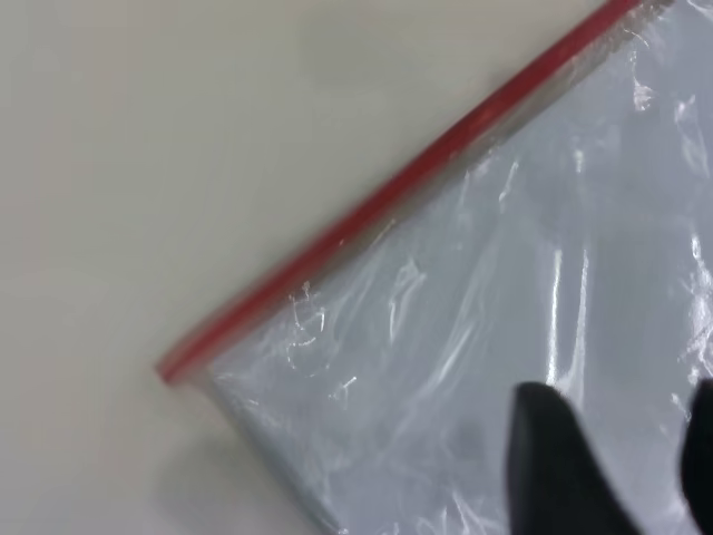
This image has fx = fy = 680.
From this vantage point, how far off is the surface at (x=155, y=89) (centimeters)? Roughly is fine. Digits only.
27

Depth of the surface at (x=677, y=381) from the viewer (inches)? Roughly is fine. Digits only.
10

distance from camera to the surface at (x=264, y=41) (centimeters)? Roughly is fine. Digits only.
28

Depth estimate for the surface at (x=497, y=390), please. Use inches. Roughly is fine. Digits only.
10

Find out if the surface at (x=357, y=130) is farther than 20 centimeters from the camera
Yes.

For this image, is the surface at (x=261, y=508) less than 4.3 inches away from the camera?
No.

